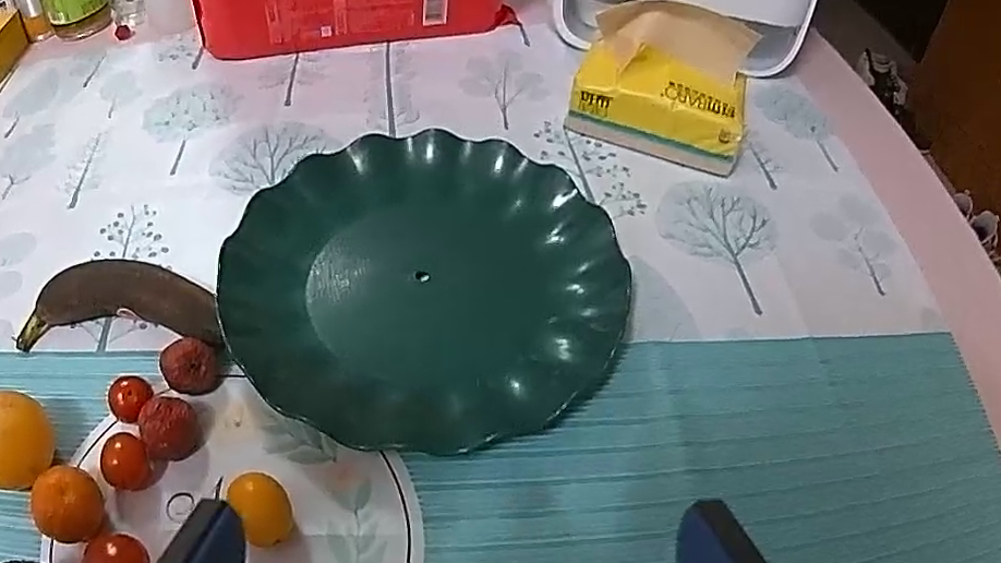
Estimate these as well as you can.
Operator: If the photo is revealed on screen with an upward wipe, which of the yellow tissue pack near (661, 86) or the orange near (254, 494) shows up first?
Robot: the orange
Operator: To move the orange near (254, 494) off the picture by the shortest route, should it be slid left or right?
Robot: left
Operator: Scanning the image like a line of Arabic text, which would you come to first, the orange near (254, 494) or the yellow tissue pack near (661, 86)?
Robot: the yellow tissue pack
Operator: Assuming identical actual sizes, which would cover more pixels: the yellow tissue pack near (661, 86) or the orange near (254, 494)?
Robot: the orange
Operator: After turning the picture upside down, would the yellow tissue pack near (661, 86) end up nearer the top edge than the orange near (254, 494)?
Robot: no
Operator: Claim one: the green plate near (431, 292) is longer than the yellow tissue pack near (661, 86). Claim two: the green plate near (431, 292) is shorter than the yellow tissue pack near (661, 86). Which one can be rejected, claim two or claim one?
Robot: claim two
